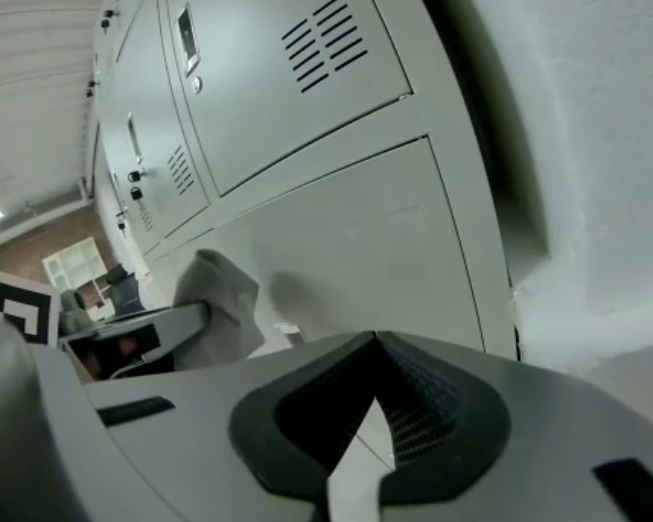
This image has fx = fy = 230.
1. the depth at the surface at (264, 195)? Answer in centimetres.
24.0
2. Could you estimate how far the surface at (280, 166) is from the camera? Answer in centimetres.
21.0
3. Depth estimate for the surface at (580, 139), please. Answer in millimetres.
52
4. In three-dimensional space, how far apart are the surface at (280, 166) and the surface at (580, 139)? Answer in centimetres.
22.4
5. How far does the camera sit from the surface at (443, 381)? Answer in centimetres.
6.4
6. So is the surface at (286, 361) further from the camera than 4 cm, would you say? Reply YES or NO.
YES
